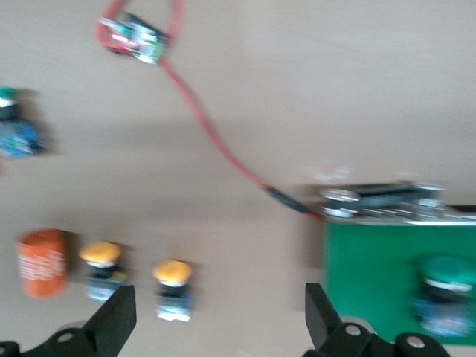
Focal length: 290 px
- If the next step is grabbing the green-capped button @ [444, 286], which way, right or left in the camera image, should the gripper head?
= right
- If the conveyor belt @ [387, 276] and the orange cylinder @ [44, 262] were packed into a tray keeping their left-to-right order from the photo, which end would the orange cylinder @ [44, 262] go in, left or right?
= left
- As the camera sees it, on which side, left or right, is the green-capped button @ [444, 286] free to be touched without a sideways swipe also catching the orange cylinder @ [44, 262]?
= right
